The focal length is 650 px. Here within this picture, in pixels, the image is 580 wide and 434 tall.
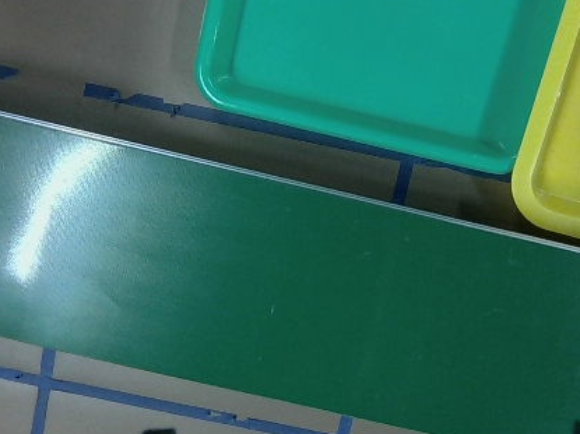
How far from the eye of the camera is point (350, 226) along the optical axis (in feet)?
1.40

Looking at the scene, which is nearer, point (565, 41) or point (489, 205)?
point (565, 41)

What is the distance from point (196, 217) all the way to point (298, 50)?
5.79 inches

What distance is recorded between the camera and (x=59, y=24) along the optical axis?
489mm

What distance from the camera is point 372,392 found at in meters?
0.45

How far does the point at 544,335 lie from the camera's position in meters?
0.43

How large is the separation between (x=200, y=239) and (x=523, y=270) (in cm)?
21.5

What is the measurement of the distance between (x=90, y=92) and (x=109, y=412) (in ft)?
0.84

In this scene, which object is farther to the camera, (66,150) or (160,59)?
(160,59)

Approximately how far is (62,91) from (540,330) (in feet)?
1.27

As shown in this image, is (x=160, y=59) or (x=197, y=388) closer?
(x=160, y=59)

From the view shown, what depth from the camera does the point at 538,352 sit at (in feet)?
1.42

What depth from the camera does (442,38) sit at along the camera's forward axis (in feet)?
1.54

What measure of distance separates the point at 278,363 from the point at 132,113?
21.6cm

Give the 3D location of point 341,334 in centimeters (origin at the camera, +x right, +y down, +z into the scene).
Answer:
(3.5, 7.9, 44.0)

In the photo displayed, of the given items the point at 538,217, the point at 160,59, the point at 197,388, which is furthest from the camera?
the point at 197,388

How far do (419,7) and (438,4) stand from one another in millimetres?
13

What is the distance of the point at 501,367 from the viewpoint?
0.44m

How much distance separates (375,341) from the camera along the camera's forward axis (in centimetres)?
43.9

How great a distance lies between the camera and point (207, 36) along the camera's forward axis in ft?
1.51

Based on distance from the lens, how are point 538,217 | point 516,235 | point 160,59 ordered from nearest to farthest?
point 516,235, point 538,217, point 160,59

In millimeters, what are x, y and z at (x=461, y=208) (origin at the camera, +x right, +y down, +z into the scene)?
(131, -6, 491)

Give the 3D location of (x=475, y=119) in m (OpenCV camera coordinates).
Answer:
(0.139, -0.073, 0.478)
